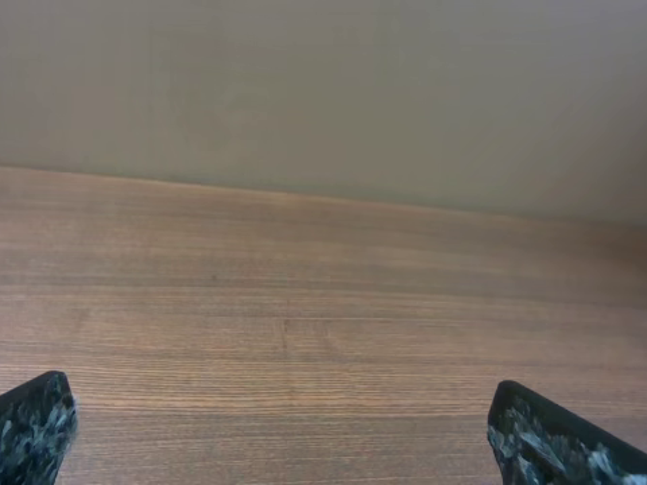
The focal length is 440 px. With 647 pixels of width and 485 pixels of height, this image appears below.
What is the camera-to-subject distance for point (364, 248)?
533 millimetres

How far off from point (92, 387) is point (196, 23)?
16.79 inches

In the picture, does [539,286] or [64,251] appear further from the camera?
[539,286]

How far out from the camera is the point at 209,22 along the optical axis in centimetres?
51.3

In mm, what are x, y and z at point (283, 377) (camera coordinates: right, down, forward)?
(-31, 102, 329)

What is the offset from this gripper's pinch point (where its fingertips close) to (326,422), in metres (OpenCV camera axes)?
(0.011, 0.090, 0.208)

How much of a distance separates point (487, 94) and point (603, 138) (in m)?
0.22

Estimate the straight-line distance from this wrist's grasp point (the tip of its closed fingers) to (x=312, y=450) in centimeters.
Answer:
21.2

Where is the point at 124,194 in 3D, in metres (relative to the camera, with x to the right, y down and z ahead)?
(-0.251, -0.060, 0.531)

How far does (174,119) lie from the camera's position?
0.56 m

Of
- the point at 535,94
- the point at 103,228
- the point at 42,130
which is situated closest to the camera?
the point at 103,228

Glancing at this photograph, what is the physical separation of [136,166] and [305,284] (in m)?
0.32

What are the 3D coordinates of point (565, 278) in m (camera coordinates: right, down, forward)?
(0.299, 0.044, 0.567)

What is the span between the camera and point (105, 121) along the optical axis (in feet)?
1.79

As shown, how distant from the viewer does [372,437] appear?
0.984 feet

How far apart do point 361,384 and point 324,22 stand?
431 mm

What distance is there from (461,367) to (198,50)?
18.10 inches

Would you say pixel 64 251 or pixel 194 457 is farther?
pixel 64 251

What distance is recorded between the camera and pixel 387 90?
1.961 ft

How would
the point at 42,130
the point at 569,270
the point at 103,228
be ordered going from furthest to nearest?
the point at 569,270, the point at 42,130, the point at 103,228

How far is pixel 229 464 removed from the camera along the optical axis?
0.26m

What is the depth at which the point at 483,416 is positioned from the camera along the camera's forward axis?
0.34 meters

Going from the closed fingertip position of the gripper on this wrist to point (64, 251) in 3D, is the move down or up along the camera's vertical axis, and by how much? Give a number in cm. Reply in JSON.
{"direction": "up", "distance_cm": 2.6}

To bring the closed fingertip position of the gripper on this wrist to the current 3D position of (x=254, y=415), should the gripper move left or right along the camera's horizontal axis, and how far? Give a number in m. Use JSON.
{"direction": "left", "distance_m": 0.039}

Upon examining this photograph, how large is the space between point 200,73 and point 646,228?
0.78m

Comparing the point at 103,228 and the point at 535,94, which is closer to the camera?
the point at 103,228

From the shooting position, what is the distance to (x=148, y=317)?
1.156 ft
